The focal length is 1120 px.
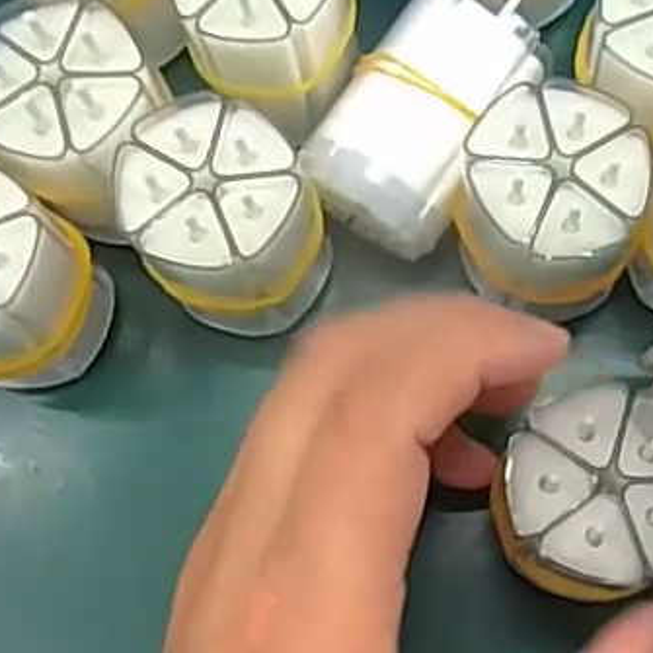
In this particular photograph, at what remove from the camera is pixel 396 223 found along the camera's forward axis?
0.256m

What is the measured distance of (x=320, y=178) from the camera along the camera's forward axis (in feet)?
0.838

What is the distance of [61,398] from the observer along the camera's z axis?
1.007ft

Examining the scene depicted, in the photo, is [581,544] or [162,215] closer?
[581,544]

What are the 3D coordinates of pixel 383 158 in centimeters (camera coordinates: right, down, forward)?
(1.3, -3.8, 25.6)

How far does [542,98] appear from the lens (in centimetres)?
23.1

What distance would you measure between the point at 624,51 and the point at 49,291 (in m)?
0.136

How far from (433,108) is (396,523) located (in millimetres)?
108

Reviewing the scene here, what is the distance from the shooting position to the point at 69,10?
0.247 m

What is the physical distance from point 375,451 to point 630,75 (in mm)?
107

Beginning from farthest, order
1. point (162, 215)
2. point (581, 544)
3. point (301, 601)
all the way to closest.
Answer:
point (162, 215) > point (581, 544) > point (301, 601)

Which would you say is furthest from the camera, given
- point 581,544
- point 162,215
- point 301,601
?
point 162,215

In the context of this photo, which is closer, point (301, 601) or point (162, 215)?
point (301, 601)

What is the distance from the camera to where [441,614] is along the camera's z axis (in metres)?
0.323

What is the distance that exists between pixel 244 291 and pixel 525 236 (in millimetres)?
65

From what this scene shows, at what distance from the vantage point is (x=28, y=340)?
0.255 m

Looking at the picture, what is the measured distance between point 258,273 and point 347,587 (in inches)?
3.34

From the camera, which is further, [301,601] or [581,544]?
[581,544]

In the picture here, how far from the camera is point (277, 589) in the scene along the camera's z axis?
19.0 centimetres

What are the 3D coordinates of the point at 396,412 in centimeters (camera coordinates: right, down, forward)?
(1.2, 1.5, 19.1)

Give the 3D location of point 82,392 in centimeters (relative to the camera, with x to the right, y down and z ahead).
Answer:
(-6.6, 1.8, 31.3)

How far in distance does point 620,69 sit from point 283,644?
139mm

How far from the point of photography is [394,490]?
0.190 metres
